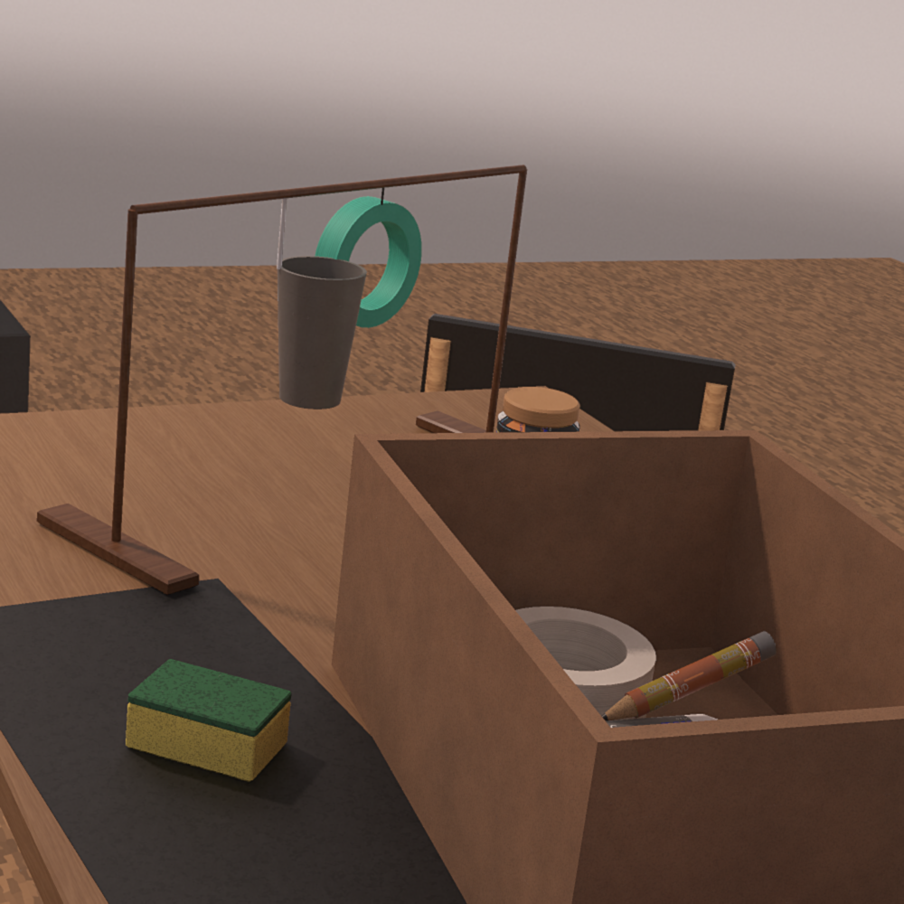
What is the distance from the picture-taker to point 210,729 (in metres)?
1.042

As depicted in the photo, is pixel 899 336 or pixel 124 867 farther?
pixel 899 336

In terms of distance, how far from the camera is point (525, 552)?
1205mm

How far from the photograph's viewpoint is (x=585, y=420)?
5.773ft

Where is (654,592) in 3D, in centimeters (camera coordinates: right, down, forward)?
(14.6, 10.1, 125.3)

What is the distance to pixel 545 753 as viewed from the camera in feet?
2.785

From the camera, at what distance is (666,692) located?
106.9 centimetres

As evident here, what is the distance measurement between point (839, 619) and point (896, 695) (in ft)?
0.245

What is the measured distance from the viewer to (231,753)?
1042 mm

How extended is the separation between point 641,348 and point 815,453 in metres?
2.445

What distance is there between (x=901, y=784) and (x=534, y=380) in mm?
1543

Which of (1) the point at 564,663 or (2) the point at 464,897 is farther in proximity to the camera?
(1) the point at 564,663

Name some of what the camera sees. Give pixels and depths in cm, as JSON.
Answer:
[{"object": "sponge", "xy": [208, 720], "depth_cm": 104.0}]

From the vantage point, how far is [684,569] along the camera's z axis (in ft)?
4.116

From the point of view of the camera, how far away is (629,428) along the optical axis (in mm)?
2377

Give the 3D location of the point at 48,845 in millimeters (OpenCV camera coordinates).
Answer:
(-223, 218, 962)

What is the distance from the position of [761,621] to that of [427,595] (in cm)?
31.3
